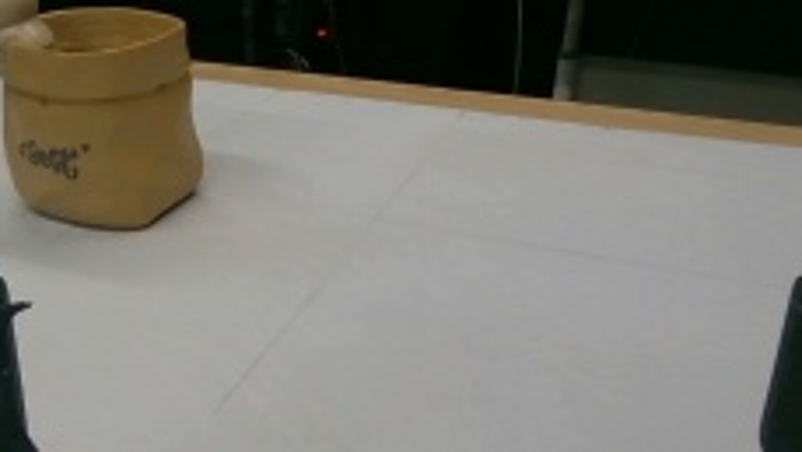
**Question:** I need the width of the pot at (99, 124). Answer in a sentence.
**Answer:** To grasp the pot at (99, 124), the gripper must open about 7.7 centimeters.

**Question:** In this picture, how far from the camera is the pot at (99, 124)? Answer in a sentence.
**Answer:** The pot at (99, 124) sits 29.8 centimeters from the camera.

